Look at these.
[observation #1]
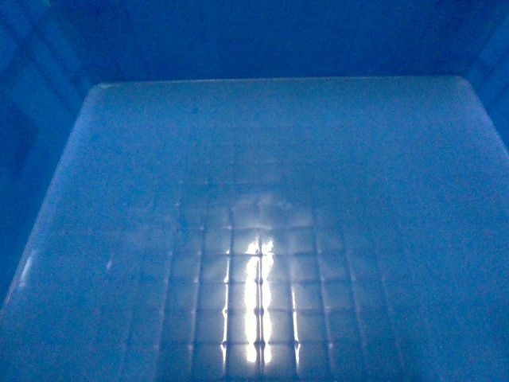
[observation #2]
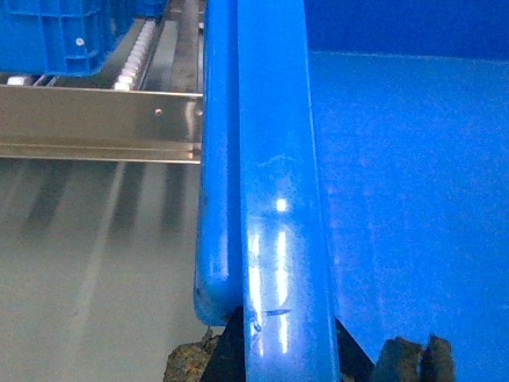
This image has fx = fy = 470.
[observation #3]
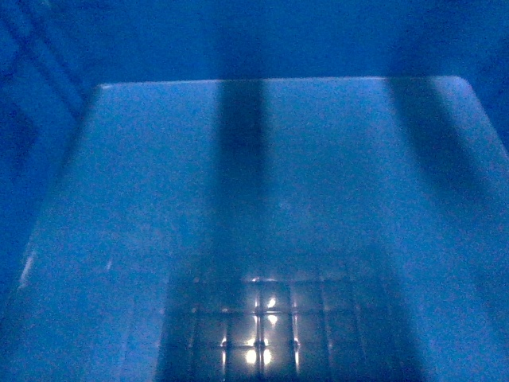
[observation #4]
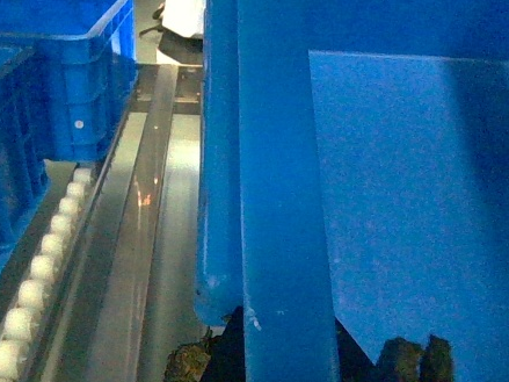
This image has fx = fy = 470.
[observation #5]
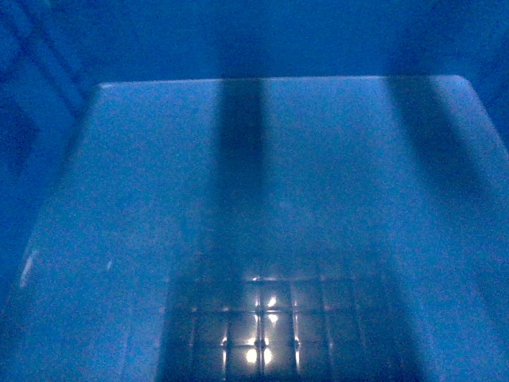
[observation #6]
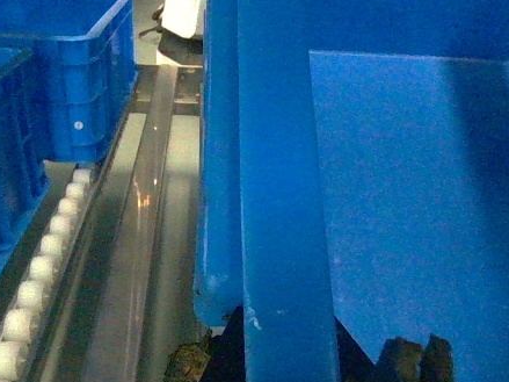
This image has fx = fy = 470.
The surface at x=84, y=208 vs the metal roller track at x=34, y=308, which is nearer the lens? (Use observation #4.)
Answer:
The metal roller track at x=34, y=308 sits closer.
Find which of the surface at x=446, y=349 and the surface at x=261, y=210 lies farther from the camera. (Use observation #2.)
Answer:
The surface at x=261, y=210 is further.
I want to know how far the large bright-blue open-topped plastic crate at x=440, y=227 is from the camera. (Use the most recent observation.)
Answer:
The depth is 0.264 m.
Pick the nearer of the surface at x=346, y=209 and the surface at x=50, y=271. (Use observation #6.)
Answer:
the surface at x=346, y=209
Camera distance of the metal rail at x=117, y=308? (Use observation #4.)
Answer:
Maybe 0.372 m.
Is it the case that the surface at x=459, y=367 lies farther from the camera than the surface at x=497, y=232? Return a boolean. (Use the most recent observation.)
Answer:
false
